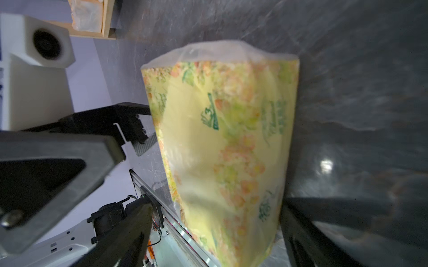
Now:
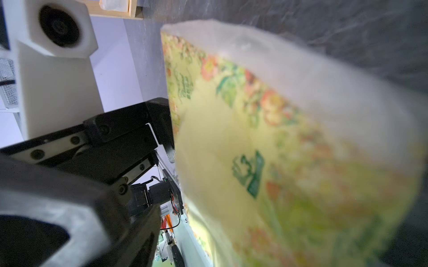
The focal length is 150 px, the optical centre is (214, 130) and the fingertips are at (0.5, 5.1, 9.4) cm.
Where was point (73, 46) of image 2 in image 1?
[55, 59]
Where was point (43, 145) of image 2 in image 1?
[30, 132]
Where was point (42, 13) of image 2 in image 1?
[35, 35]
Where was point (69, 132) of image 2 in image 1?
[46, 128]
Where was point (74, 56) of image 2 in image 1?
[55, 66]
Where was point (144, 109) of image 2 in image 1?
[112, 111]
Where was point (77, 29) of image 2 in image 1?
[59, 47]
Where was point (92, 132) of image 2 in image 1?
[68, 128]
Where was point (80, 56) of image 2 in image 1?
[59, 66]
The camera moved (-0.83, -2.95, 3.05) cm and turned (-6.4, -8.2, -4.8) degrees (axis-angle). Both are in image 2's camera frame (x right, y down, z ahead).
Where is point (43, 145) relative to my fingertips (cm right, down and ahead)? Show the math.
Match in image 1: (30, 132)
Lens distortion: small
Without the rotation = (30, 132) rotated by (6.4, 8.2, 4.8) degrees = (76, 104)
Shift in y = 104 - 145 = -41 px
Pixels from centre = 104 - 130 = -26 px
Depth = (focal length * move down - pixels from centre * move ahead) / shift = (150 * (-2.95) - (-26) * 3.05) / (-41) = (-442.5 - (-79.3)) / (-41) = -363.2 / (-41) = 8.9 cm
Right of the camera = (x - centre x) * depth / focal length = (43 - 214) * 8.9 / 150 = -10.1 cm
Down from the camera = (y - centre y) * depth / focal length = (145 - 130) * 8.9 / 150 = 0.9 cm
Offset = (right, down, depth) - fingertips = (-10.1, 0.9, 8.9) - (0.5, 5.1, 9.4) = (-10.6, -4.2, -0.5) cm
If I closed now, would that point be between the fingertips? no
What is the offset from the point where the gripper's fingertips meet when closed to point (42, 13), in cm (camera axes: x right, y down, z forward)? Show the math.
Match in image 1: (35, 35)
Lens distortion: small
Without the rotation = (35, 35) rotated by (6.4, 8.2, 4.8) degrees = (77, 13)
Shift in x = 77 - 42 = 35 px
Pixels from centre = 77 - 214 = -137 px
Depth = (focal length * move right - pixels from centre * move ahead) / shift = (150 * (-0.83) - (-137) * 3.05) / 35 = (-124.5 - (-417.85)) / 35 = 293.35 / 35 = 8.4 cm
Right of the camera ≈ -9.6 cm
Down from the camera ≈ -6.1 cm
Offset = (right, down, depth) - fingertips = (-9.6, -6.1, 8.4) - (0.5, 5.1, 9.4) = (-10.1, -11.2, -1.0) cm
If I closed now, would that point be between the fingertips? no
